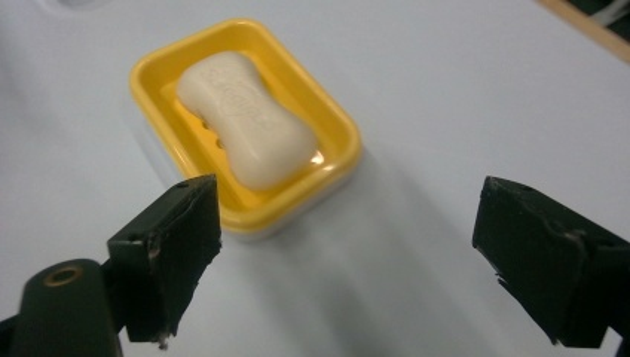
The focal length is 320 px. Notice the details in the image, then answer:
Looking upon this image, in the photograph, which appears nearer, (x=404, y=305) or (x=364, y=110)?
(x=404, y=305)

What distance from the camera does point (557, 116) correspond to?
0.804 ft

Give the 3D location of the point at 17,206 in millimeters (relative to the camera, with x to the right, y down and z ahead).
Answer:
(-174, 16, 188)

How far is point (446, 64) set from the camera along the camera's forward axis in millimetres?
260

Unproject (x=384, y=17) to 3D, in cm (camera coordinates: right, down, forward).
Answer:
(6.0, -14.0, 27.9)

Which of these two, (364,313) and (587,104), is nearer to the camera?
(364,313)

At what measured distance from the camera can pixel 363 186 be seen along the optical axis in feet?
0.684

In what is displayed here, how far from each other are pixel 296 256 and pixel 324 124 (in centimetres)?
8.0

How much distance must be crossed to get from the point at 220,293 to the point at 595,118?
298mm

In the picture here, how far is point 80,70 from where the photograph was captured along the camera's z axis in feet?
0.760

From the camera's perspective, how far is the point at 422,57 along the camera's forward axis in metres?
0.262

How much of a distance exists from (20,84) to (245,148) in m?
0.184

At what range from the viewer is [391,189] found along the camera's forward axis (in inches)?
8.23

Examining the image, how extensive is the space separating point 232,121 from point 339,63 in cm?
11.7

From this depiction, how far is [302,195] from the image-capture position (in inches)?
6.52

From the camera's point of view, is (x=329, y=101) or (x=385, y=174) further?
(x=385, y=174)

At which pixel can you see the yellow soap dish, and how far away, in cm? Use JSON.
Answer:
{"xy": [338, 134], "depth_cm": 19.0}

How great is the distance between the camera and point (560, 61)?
27.1cm
